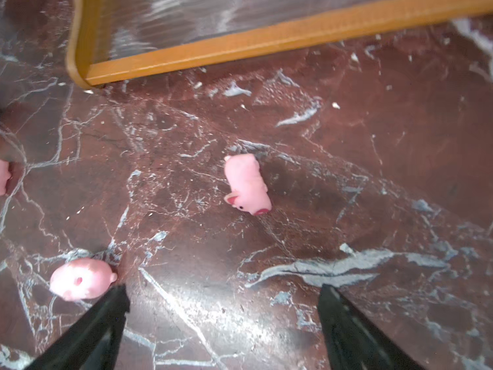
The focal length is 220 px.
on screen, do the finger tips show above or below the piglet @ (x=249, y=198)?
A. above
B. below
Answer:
B
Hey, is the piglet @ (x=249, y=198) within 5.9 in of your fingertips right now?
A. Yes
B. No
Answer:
A
